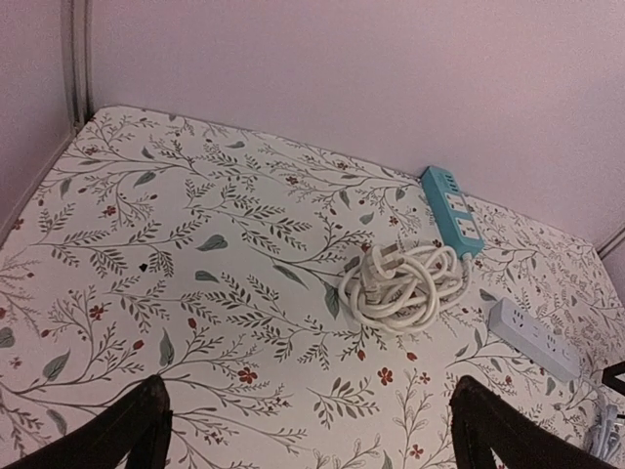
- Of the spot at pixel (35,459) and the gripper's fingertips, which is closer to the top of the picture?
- the gripper's fingertips
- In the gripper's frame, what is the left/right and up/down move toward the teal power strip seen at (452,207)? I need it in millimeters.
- 204 millimeters right, 73 millimeters down
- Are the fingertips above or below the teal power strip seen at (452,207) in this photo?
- below
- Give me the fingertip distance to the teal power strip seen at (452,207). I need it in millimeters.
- 419 millimeters
